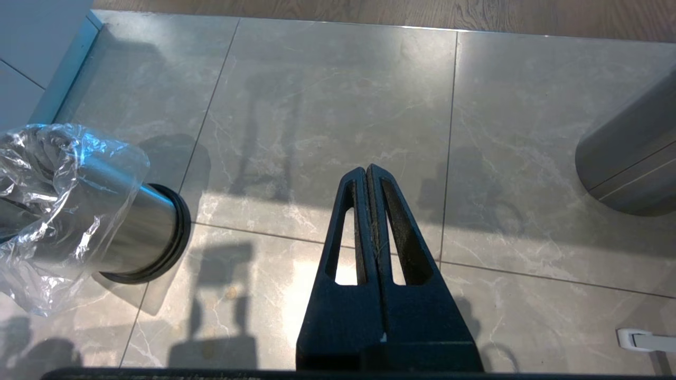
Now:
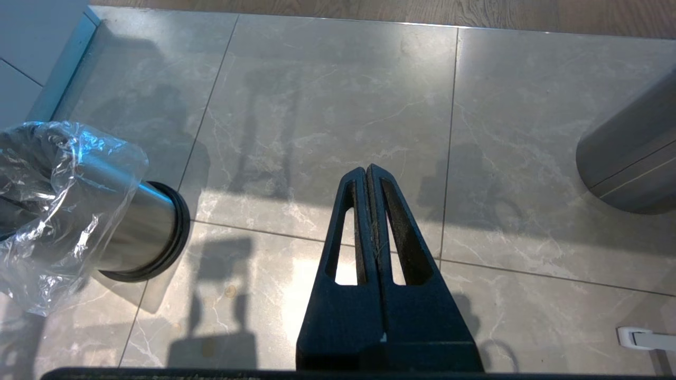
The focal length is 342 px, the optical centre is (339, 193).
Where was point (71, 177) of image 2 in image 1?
[73, 179]
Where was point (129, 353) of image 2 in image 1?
[129, 355]
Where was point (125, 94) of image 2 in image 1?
[127, 97]
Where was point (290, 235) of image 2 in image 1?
[291, 237]
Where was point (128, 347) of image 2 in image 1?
[128, 349]
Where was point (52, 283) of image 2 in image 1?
[53, 284]
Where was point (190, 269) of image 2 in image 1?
[191, 271]
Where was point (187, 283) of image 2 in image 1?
[188, 285]
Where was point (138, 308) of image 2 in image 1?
[139, 310]
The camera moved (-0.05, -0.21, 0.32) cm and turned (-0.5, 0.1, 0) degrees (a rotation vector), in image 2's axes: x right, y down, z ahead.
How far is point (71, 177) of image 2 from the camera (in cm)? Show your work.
In image 1: (73, 179)
Lens distortion: small
Without the rotation = (73, 179) rotated by (0.5, -0.1, 0) degrees = (72, 176)
Disparity in x = 72 - 71 = 1 px, too small to triangulate
Estimated depth ~ 47.9 cm
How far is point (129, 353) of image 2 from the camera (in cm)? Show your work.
In image 1: (129, 355)
Lens distortion: small
Without the rotation = (129, 355) rotated by (0.5, -0.1, 0) degrees = (129, 352)
Disparity in y = 352 - 353 = -1 px, too small to triangulate
Estimated depth ~ 67.8 cm
